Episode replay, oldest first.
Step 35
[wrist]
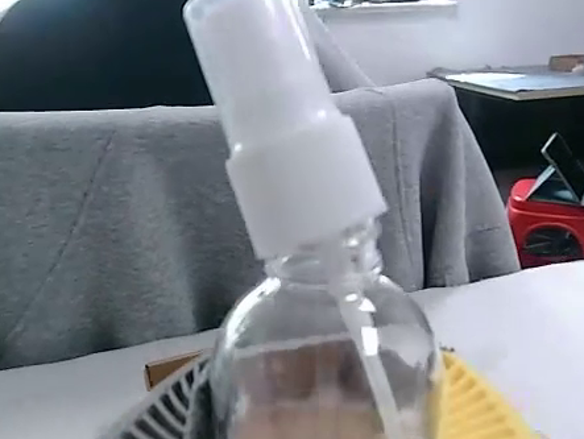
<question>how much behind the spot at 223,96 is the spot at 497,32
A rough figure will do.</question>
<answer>approximately 2.47 m</answer>
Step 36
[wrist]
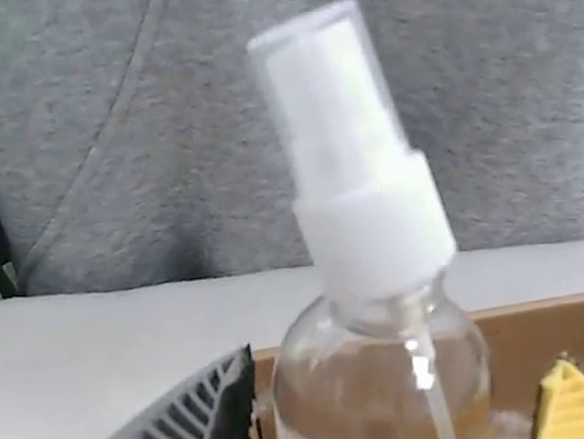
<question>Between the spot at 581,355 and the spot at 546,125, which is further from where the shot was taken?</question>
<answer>the spot at 546,125</answer>
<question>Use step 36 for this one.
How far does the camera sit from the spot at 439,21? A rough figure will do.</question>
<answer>approximately 0.26 m</answer>
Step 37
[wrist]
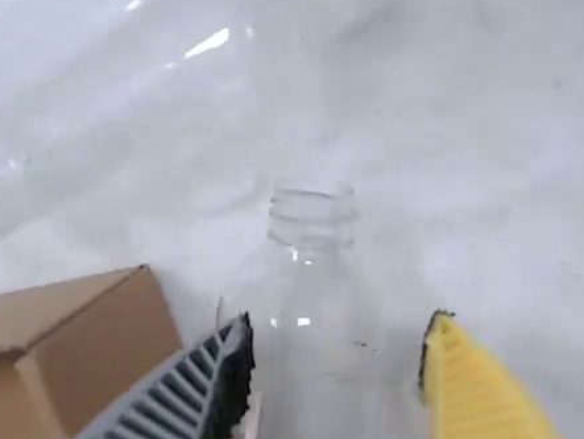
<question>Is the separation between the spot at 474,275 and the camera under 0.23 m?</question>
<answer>yes</answer>
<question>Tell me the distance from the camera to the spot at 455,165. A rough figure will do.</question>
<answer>approximately 0.14 m</answer>
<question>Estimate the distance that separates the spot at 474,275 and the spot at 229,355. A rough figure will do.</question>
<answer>approximately 0.07 m</answer>
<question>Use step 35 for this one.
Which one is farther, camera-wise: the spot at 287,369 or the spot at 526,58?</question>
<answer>the spot at 526,58</answer>
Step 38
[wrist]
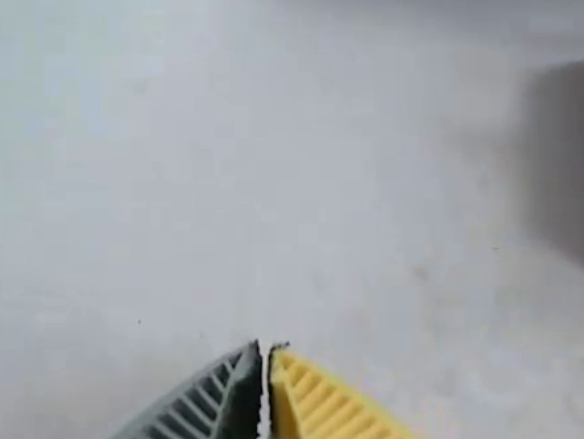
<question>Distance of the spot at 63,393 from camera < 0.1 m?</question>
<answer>no</answer>
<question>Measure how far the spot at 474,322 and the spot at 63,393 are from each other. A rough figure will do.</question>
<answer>approximately 0.18 m</answer>
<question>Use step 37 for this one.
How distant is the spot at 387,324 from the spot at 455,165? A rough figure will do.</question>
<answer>approximately 0.05 m</answer>
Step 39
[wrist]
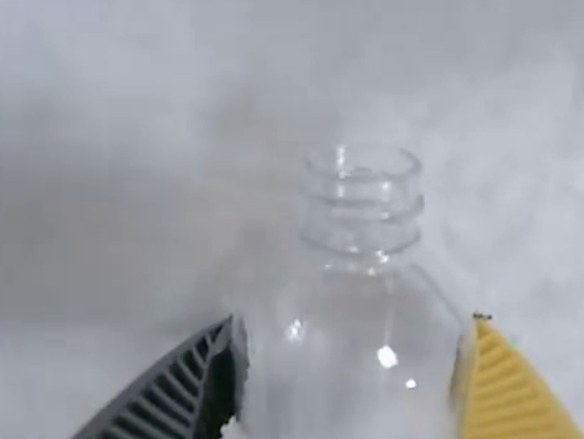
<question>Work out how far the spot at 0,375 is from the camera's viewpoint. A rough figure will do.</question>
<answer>approximately 0.13 m</answer>
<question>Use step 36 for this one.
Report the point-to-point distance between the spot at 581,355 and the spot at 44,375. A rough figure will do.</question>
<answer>approximately 0.21 m</answer>
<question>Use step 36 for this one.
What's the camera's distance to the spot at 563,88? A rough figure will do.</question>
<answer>approximately 0.28 m</answer>
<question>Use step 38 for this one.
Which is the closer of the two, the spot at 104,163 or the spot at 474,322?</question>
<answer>the spot at 474,322</answer>
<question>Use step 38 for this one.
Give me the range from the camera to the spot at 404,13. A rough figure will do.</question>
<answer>approximately 0.43 m</answer>
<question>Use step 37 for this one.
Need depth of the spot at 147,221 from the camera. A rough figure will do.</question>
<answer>approximately 0.17 m</answer>
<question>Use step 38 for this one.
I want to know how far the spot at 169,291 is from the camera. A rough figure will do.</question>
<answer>approximately 0.28 m</answer>
